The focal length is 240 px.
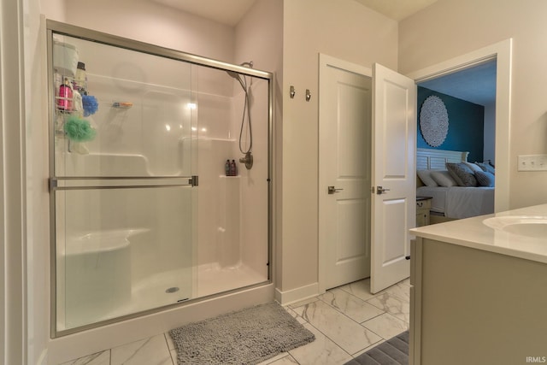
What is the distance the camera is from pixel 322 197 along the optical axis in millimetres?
2086

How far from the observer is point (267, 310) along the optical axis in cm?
180

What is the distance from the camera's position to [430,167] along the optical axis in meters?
4.41

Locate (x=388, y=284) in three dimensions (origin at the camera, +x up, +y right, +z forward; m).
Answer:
(-0.93, 1.06, 2.21)

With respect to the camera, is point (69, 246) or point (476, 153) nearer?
point (69, 246)

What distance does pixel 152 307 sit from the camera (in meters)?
1.60

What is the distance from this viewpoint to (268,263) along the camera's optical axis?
2.03m

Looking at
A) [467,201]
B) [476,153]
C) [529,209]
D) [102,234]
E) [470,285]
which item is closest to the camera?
[470,285]

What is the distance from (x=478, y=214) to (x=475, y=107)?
11.3 ft

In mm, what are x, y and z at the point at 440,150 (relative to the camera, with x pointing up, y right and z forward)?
(605, 3197, 4602)

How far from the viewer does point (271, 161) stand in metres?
2.01

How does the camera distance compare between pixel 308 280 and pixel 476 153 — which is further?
pixel 476 153

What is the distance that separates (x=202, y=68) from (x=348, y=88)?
1.47 metres

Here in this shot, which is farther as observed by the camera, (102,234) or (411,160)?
(411,160)

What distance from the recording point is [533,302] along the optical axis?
1.97 ft

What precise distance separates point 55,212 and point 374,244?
7.42ft

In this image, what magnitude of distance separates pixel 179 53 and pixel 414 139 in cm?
233

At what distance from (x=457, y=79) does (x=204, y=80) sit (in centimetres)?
423

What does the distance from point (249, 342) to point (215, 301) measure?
16.3 inches

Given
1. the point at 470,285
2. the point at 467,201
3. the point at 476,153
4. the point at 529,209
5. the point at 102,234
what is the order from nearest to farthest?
1. the point at 470,285
2. the point at 529,209
3. the point at 102,234
4. the point at 467,201
5. the point at 476,153

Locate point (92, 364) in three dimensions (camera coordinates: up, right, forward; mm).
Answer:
(-981, -974, 1296)

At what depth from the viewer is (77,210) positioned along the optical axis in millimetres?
1606

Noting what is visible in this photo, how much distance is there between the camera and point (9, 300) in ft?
1.90
